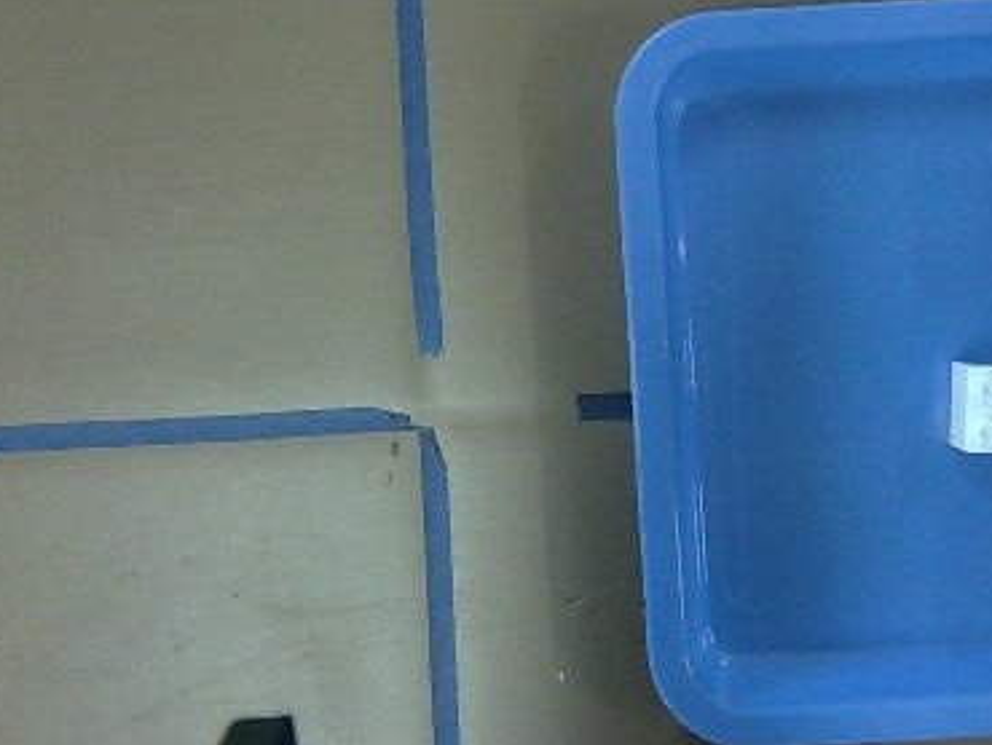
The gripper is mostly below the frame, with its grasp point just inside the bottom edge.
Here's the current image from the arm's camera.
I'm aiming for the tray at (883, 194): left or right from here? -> right
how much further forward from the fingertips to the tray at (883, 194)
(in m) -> approximately 0.322 meters
